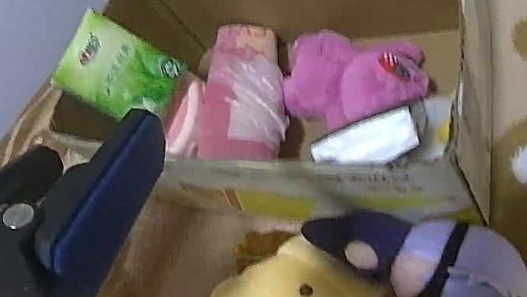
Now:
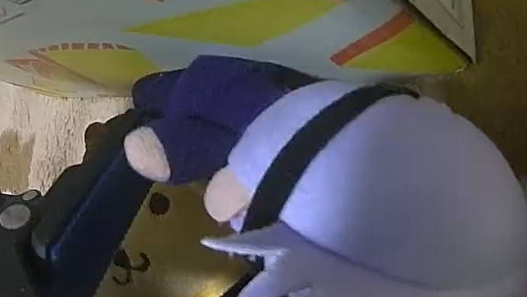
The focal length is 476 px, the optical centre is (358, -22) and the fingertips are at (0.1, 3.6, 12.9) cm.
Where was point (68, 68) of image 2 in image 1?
[235, 199]
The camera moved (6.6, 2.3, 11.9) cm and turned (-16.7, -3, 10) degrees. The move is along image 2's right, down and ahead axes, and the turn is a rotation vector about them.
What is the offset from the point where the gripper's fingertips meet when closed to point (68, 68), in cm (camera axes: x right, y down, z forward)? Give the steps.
Match in image 1: (235, 199)
Lens distortion: too large to triangulate
Depth ≈ 14.1 cm
Right of the camera ≈ -10.1 cm
Down from the camera ≈ 3.1 cm
From the fingertips = (right, down, depth) - fingertips = (-10.1, 3.1, 14.1) - (0.1, 3.6, 12.9) = (-10.2, -0.5, 1.2) cm
Would closing now pinch that exact spot? no
